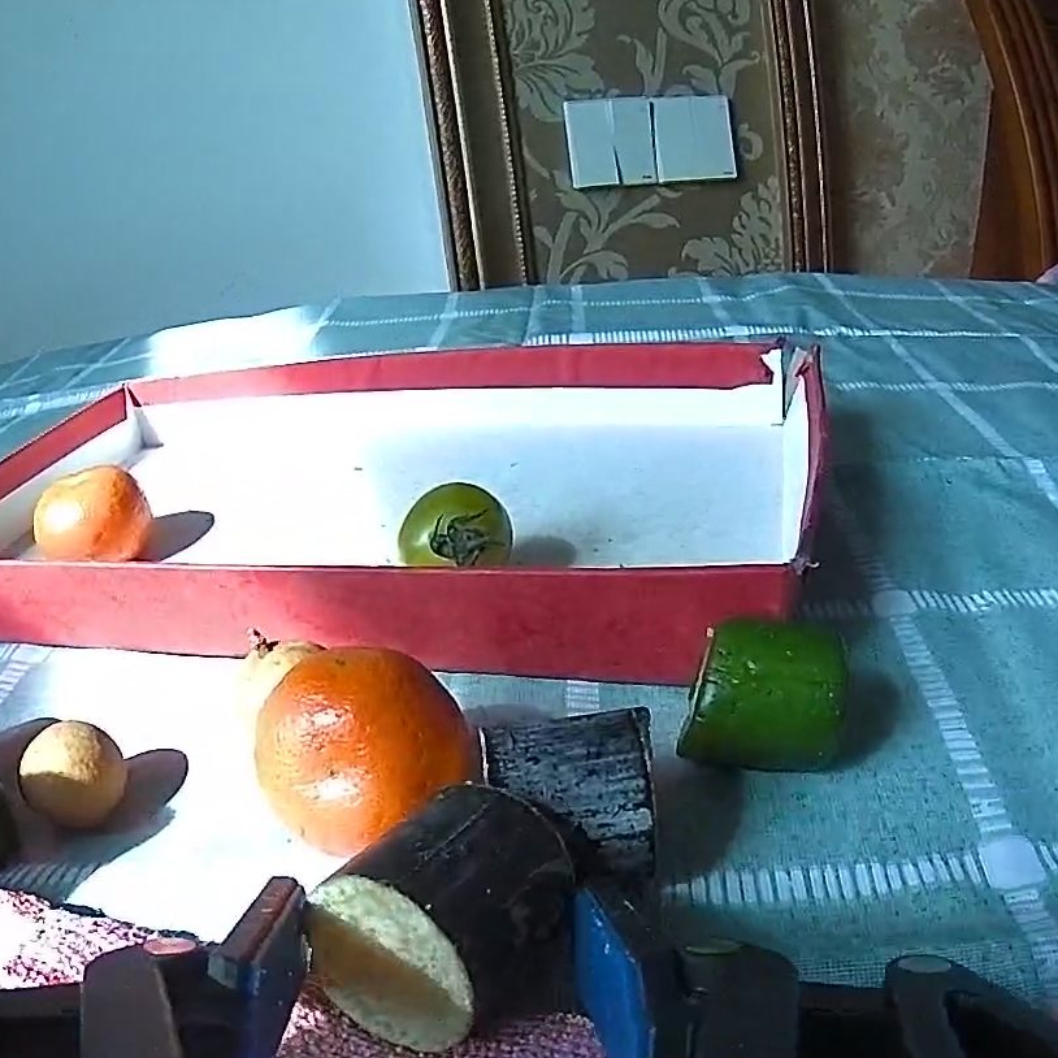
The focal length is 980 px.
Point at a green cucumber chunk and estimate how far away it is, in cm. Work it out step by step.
Location: (768, 694)
Opposite edges: (756, 770), (776, 619)
Apparent size = √((776 - 756)² + (770 - 619)²) = 152 px
Physical size ≈ 3.3 cm
Distance from the camera = focal length · physical size / apparent size = 980 · 3.3 / 152 = 21.3 cm
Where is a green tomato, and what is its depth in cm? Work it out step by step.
Location: (452, 525)
Opposite edges: (402, 523), (513, 526)
Apparent size = √((513 - 402)² + (526 - 523)²) = 111 px
Physical size ≈ 3.1 cm
Distance from the camera = focal length · physical size / apparent size = 980 · 3.1 / 111 = 27.4 cm
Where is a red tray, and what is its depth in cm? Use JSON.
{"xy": [320, 599], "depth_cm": 25.0}
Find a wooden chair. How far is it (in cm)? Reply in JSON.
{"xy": [1022, 103], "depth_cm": 78.4}
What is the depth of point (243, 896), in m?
0.20
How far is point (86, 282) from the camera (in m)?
0.90
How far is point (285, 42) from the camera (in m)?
0.79
